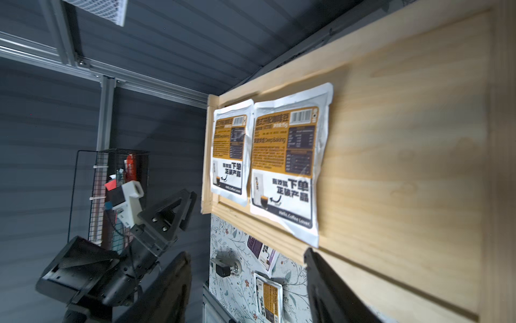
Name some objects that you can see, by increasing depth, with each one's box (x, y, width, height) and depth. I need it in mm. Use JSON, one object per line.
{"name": "wooden tray", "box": [202, 0, 314, 322], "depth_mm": 111}
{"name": "small black device", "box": [210, 255, 32, 23], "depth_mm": 551}

